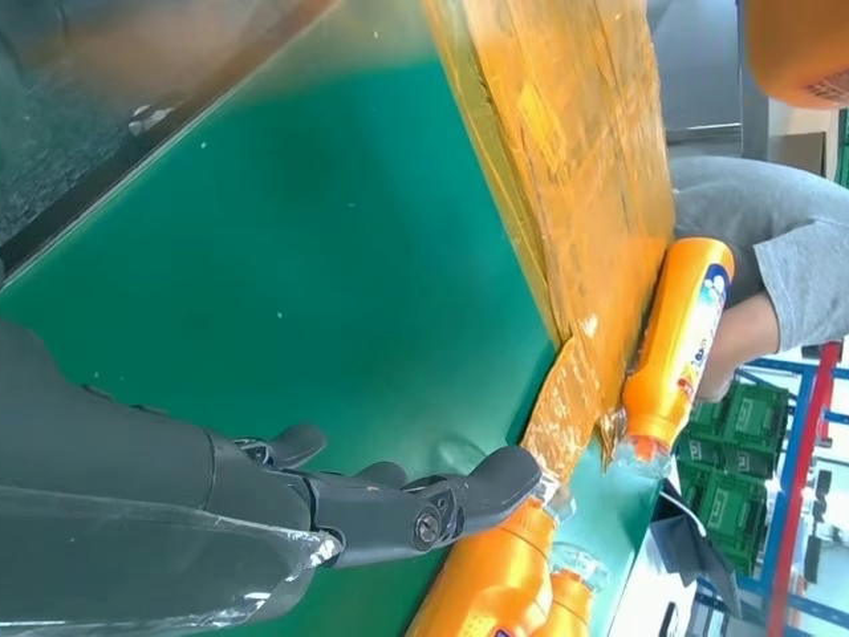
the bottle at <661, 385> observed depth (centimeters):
61
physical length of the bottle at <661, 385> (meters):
0.28
